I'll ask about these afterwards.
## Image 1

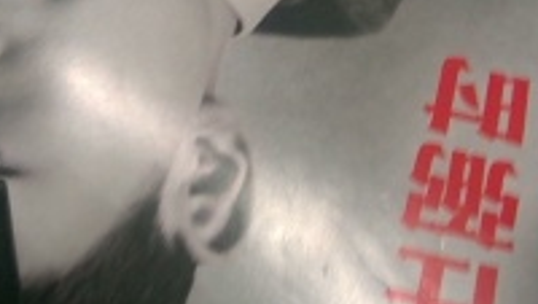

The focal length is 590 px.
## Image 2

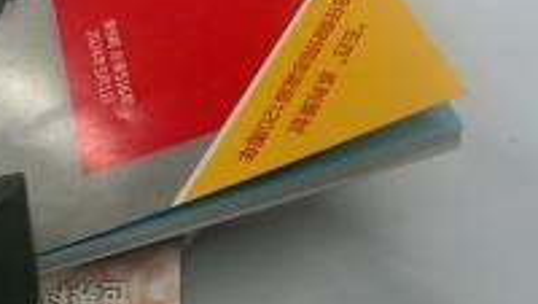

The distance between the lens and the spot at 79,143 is 108 millimeters.
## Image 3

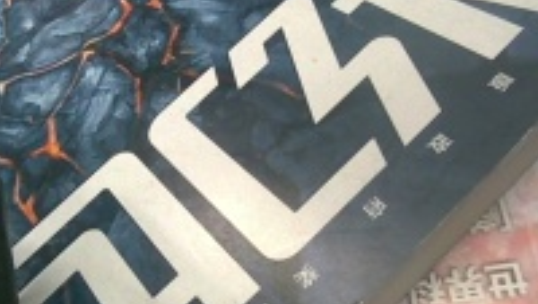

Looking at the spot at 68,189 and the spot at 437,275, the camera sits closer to the spot at 437,275.
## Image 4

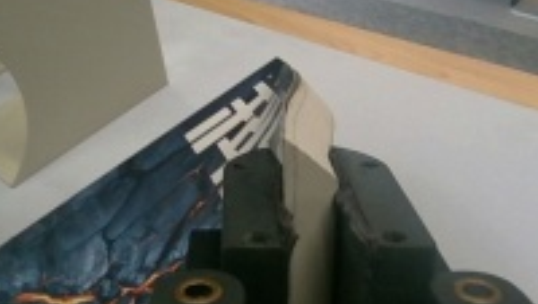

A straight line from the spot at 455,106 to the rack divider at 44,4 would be 267 millimeters long.
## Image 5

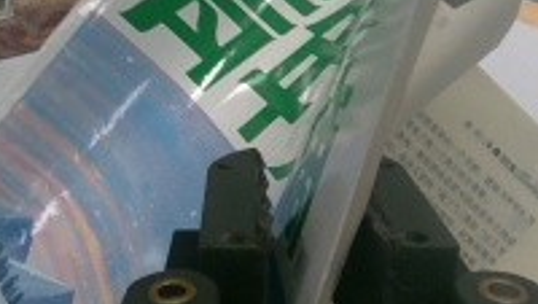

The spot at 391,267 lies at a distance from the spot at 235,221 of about 23 millimeters.
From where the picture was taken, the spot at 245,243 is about 78 millimeters away.
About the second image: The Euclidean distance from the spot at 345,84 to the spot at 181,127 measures 32 millimeters.
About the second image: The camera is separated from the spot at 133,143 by 108 millimeters.
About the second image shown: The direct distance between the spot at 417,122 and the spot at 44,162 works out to 68 millimeters.
